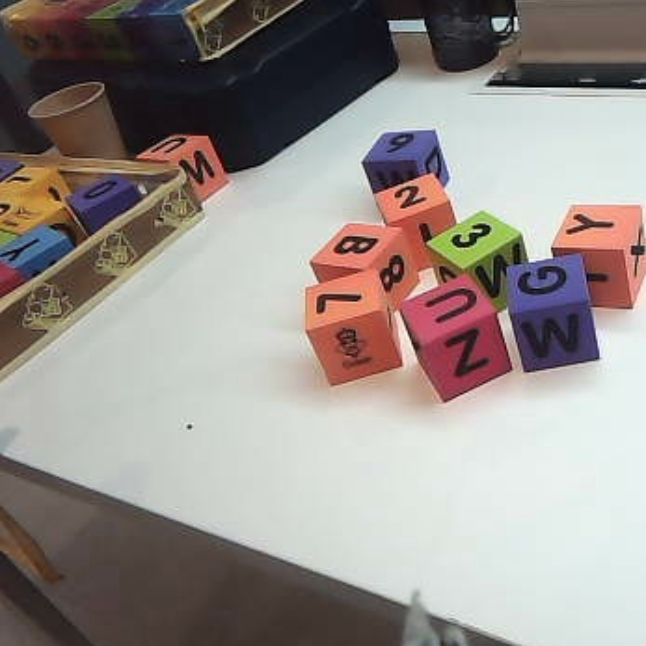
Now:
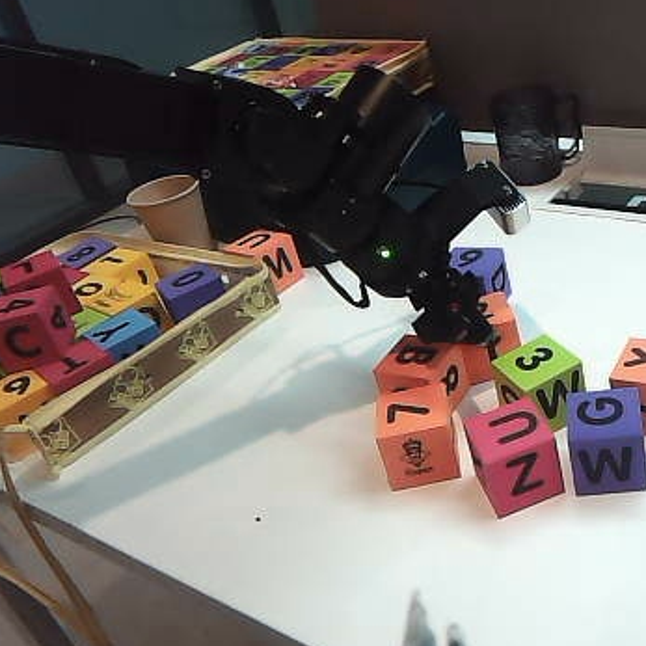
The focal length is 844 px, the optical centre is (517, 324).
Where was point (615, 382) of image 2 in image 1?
[557, 250]
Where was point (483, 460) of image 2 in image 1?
[420, 342]
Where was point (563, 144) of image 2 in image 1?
[497, 24]
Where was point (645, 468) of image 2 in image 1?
[594, 335]
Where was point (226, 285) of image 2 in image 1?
[141, 194]
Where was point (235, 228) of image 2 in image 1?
[149, 136]
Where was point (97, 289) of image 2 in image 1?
[5, 209]
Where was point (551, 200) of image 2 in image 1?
[488, 82]
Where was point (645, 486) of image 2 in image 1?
[596, 356]
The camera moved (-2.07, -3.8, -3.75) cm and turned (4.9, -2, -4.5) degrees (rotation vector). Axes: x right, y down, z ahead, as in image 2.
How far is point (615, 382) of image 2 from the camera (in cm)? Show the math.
Match in image 1: (557, 250)
Lens distortion: small
Corrected for the turn = (557, 250) rotated by (-4.9, 2, 4.5) degrees = (589, 327)
Parallax in y = 327 − 382 = -55 px
Pixels from centre = 327 − 324 = 3 px
Depth = (focal length × move down − pixels from centre × move ahead) ÷ parallax = (844 × (-3.8) − 3 × (-3.75)) ÷ (-55) = (-3207.2 − (-11.25)) ÷ (-55) = -3195.95 ÷ (-55) = 58.1 cm
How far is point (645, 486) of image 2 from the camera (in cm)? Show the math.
Match in image 1: (596, 356)
Lens distortion: small
Corrected for the turn = (596, 356) rotated by (-4.9, 2, 4.5) degrees = (621, 436)
Parallax in y = 436 − 486 = -50 px
Pixels from centre = 436 − 324 = 112 px
Depth = (focal length × move down − pixels from centre × move ahead) ÷ parallax = (844 × (-3.8) − 112 × (-3.75)) ÷ (-50) = (-3207.2 − (-420)) ÷ (-50) = -2787.2 ÷ (-50) = 55.7 cm
